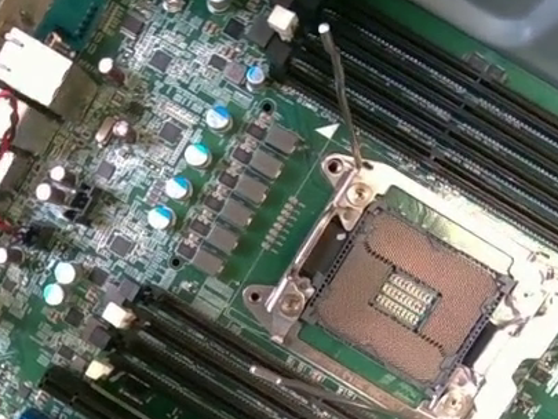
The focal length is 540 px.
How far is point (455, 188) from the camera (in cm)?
19.6
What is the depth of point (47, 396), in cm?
21.5
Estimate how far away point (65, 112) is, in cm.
19.2
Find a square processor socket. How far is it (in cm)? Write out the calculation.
Position in the image: (409, 299)
Edges: (337, 258), (475, 339)
Size in the image = √((475 − 337)² + (339 − 258)²) = 160 px
True size ≈ 5.8 cm
Distance = focal length × true size ÷ size in the image = 540 × 5.8 ÷ 160 = 19.6 cm
